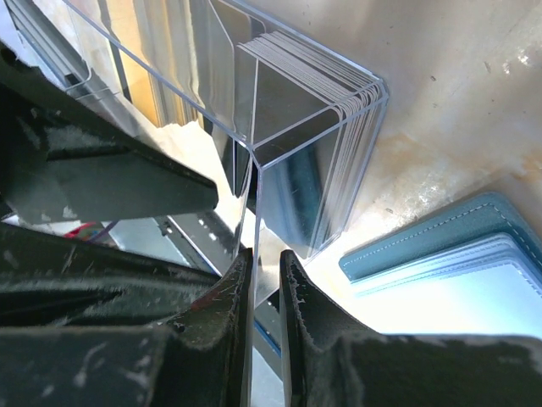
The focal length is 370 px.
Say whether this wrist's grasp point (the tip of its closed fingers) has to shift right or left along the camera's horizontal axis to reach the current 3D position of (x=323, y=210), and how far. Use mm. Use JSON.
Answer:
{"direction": "right", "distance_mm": 23}

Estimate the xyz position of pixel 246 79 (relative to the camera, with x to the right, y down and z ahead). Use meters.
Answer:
(-0.009, -0.044, 0.132)

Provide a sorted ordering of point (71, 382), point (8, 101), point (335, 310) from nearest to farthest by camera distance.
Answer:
1. point (71, 382)
2. point (335, 310)
3. point (8, 101)

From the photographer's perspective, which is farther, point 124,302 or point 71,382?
point 124,302

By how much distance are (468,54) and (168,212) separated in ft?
0.391

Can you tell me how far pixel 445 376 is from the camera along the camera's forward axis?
0.031 m

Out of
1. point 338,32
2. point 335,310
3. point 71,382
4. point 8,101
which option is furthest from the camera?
point 338,32

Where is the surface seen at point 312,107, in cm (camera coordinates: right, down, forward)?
(1.4, -3.1, 11.8)

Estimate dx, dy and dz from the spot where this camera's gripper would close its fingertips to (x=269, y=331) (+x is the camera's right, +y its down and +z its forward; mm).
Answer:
(0, 104, 211)

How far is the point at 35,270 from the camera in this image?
0.088 m

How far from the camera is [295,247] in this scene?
15.6 cm

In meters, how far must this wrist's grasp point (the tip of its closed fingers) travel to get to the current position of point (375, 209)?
0.053

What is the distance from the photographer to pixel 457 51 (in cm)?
10.5

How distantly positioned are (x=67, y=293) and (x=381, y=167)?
0.118m

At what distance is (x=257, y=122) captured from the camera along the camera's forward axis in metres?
0.116

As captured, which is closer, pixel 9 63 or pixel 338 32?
pixel 9 63

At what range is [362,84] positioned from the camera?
0.127 metres

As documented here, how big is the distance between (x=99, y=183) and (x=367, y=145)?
0.334 ft

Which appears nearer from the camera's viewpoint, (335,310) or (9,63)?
(335,310)

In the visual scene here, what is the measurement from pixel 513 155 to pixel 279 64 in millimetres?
82

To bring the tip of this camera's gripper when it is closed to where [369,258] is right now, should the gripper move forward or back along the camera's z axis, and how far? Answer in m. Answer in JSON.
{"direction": "forward", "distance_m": 0.031}

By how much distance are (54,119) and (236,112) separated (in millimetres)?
56

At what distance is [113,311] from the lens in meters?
0.111

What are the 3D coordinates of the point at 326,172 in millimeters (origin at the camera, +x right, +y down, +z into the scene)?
(20, -11, 130)

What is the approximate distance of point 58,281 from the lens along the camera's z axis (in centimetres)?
9.2

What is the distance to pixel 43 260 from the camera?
3.53 inches

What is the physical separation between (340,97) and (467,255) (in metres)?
0.070
